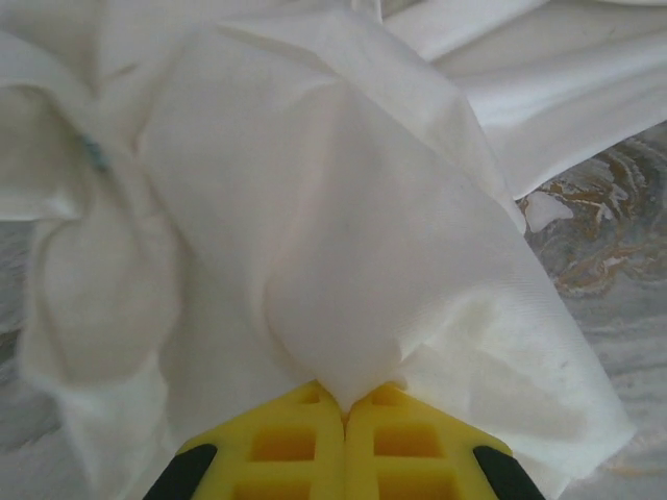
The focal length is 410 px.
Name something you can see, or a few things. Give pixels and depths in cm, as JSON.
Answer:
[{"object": "white cloth", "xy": [344, 260], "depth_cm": 9.7}]

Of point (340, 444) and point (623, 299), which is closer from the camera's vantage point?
point (340, 444)

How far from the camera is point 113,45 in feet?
0.53

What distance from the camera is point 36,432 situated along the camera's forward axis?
16.8cm

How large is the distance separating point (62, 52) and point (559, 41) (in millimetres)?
228

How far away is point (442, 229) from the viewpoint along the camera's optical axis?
0.305ft

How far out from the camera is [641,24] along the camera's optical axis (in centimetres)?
19.7

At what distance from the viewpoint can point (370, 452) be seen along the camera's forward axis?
62mm

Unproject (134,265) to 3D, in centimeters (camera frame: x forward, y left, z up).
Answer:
(17.0, 8.5, -0.6)

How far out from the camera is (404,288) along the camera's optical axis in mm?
87

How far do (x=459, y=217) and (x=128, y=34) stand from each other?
0.494 feet

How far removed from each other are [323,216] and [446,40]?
136 millimetres

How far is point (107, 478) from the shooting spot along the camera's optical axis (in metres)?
0.16

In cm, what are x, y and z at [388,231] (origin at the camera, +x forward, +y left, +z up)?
(9.4, -1.1, 0.4)

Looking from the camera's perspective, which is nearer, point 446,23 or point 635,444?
point 635,444

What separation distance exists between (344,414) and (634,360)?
159 millimetres

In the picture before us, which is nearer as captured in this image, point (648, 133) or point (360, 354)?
point (360, 354)

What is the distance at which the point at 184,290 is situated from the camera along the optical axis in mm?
168
